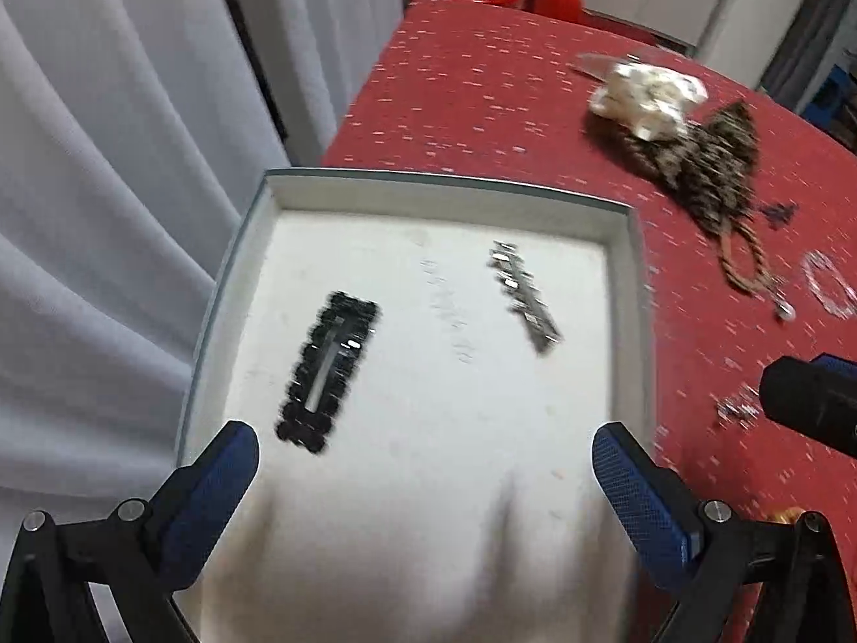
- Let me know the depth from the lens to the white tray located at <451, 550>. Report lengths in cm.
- 16.5 cm or so.
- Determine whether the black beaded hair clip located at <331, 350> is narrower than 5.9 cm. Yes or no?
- yes
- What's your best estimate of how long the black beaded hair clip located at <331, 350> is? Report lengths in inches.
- I'd guess 3.1 in.
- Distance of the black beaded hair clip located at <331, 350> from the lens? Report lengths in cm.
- About 19.6 cm.
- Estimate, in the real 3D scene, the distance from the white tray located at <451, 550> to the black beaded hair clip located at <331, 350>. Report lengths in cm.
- It's about 11.4 cm.
